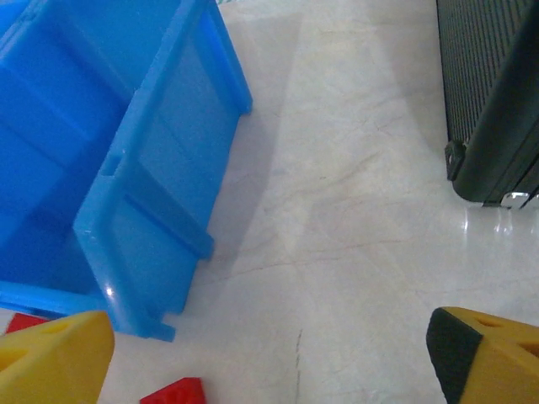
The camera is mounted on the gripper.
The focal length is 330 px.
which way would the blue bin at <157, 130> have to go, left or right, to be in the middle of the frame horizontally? right
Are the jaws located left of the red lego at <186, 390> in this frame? no
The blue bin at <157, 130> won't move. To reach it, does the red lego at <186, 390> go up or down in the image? up
